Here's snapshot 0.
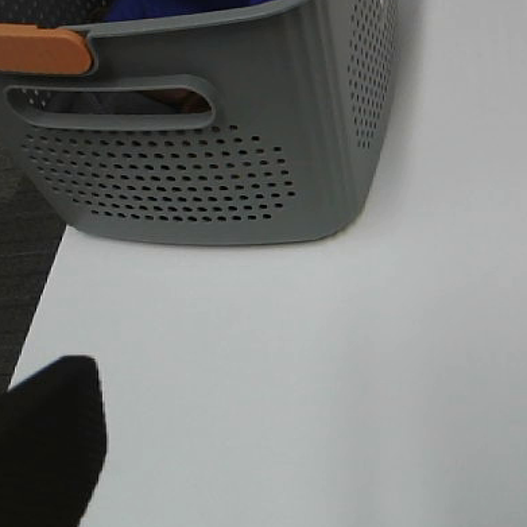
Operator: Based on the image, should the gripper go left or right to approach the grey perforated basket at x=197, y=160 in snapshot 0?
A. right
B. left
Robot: B. left
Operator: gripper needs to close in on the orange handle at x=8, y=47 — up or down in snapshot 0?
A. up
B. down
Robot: A. up
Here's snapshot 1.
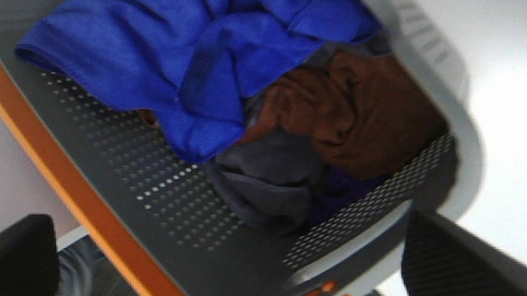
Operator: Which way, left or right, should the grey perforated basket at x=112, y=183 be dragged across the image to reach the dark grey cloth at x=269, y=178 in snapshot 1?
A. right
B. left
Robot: A. right
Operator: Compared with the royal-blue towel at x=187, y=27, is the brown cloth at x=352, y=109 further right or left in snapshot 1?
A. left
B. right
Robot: B. right
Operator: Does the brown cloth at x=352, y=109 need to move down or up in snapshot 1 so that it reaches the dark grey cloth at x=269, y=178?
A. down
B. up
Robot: A. down
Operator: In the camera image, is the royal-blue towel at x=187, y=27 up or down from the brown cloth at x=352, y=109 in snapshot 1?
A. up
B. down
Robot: A. up
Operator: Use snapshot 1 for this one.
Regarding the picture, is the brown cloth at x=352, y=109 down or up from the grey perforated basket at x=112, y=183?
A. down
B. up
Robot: B. up
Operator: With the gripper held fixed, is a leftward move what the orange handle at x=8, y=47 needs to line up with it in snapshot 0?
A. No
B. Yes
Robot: A. No
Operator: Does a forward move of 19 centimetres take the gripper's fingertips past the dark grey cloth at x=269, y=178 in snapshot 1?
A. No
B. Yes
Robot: A. No
